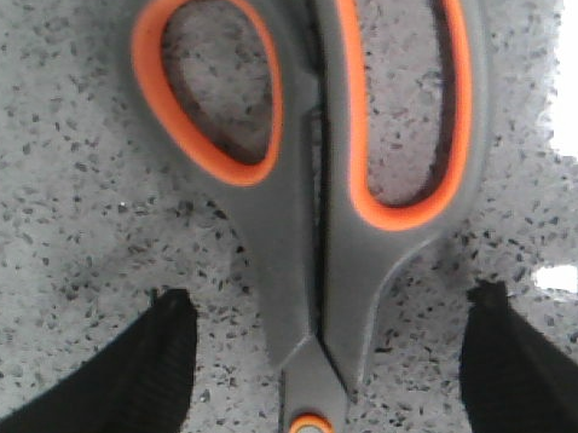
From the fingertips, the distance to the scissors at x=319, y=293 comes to 0.8 inches.
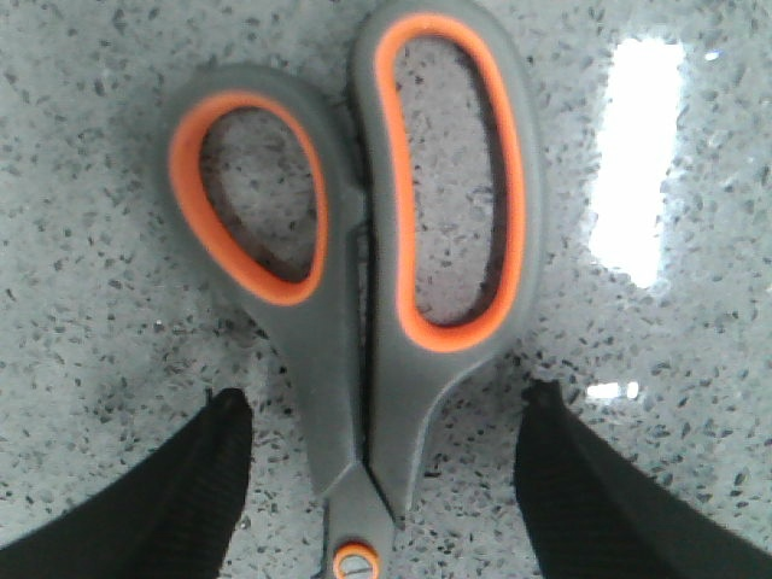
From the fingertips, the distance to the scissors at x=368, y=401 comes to 0.5 inches.
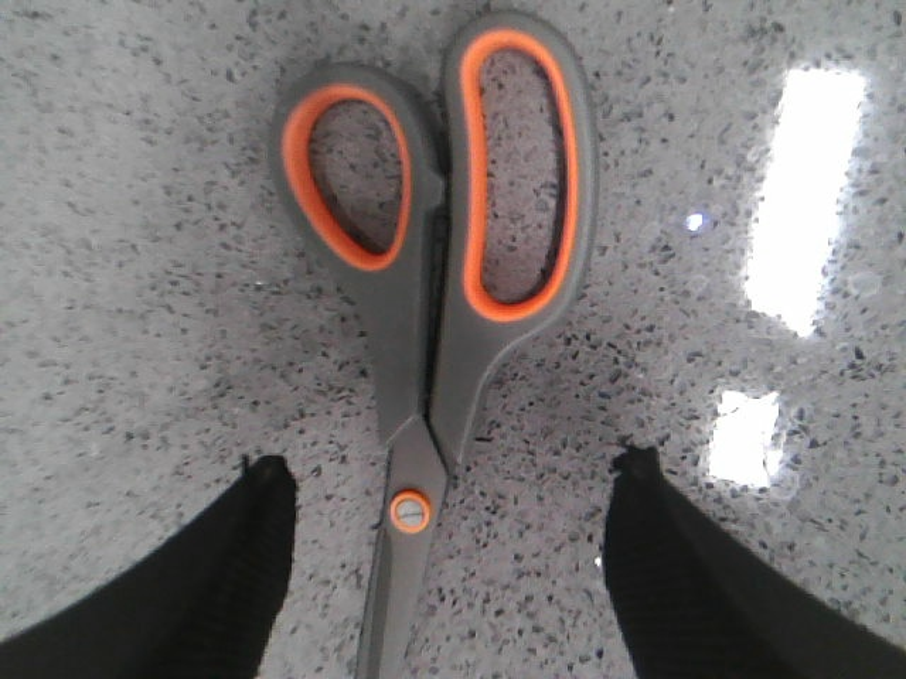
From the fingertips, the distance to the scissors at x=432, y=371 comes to 2.3 inches.
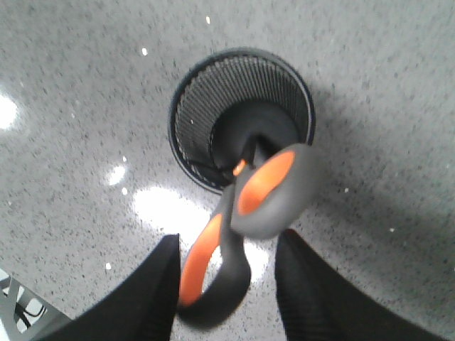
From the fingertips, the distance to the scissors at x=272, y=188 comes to 1.3 inches.
